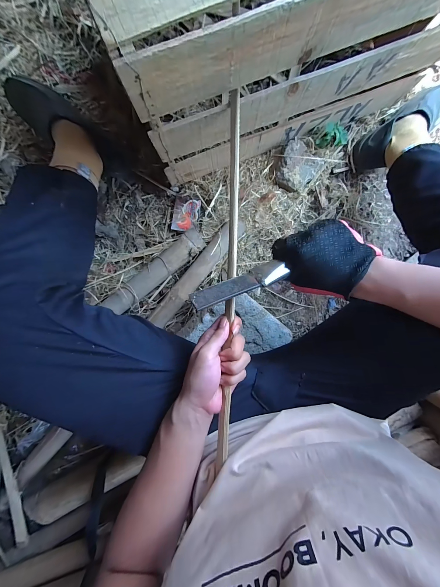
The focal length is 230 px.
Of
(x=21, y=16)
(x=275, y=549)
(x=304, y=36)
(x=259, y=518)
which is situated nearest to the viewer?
(x=275, y=549)

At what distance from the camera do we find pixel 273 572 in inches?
7.00

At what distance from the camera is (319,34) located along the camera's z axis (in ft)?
0.96

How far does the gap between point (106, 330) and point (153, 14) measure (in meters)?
0.34

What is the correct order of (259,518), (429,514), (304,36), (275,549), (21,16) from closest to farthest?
(429,514)
(275,549)
(259,518)
(304,36)
(21,16)

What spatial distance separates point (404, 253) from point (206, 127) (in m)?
0.58

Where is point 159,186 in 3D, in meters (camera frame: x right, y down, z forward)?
(-0.149, -0.270, 0.594)

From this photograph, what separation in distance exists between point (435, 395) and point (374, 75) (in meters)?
0.66

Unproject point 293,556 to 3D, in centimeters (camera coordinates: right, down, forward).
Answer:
(5.7, 20.3, 17.3)

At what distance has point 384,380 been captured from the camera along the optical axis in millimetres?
347

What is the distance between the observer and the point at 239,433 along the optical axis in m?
0.32

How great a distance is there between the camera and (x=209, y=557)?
8.22 inches

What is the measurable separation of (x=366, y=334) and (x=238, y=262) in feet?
1.08

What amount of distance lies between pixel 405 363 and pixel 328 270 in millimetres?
196

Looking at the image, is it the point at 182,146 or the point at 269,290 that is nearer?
the point at 182,146

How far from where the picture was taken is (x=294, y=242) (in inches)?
11.85

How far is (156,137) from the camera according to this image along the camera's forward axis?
0.38m

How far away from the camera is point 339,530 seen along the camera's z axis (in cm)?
17.7

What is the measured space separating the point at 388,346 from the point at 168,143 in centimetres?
48.9

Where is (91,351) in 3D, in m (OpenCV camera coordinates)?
(-0.155, 0.070, 0.289)

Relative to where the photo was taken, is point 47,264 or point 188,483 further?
point 47,264

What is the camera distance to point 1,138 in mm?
571

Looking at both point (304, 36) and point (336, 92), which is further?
point (336, 92)
